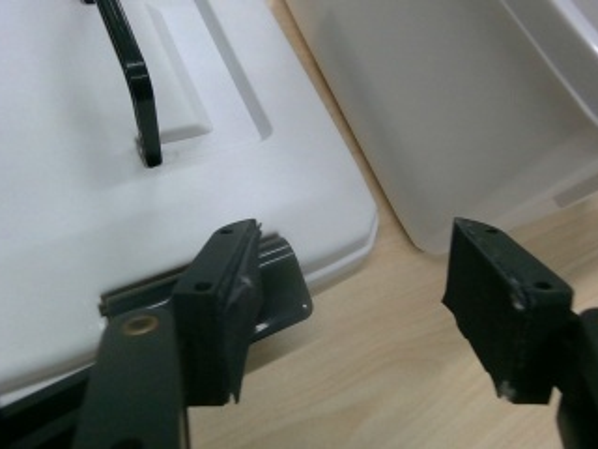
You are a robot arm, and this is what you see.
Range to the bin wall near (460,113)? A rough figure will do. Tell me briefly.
The distance between the lens and the bin wall near (460,113) is 15 centimeters.
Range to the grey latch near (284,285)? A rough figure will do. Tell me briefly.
The distance between the lens and the grey latch near (284,285) is 15 centimeters.
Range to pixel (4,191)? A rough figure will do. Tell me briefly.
The distance between the lens and pixel (4,191) is 15 centimeters.
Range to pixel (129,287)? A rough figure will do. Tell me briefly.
The distance between the lens and pixel (129,287) is 15 centimeters.
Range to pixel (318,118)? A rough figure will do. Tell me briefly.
The distance between the lens and pixel (318,118) is 20 centimeters.
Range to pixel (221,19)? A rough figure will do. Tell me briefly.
The distance between the lens and pixel (221,19) is 22 centimeters.
